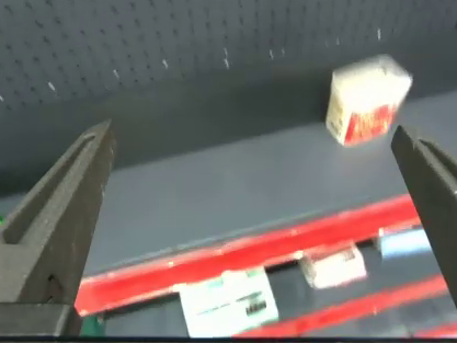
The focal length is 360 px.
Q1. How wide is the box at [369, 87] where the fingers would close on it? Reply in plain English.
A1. The estimated width of the box at [369, 87] is 99 mm.

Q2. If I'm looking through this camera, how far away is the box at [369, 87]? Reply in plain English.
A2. The camera is separated from the box at [369, 87] by 423 mm.

